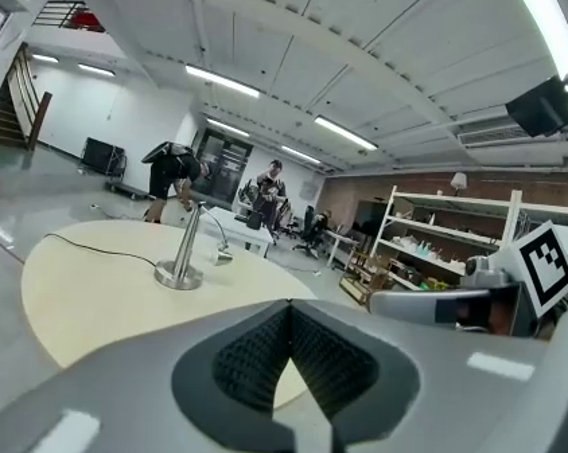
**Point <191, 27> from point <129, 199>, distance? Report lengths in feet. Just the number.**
11.7

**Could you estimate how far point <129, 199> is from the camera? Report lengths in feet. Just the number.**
12.4

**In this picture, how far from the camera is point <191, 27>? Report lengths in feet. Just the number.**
6.3

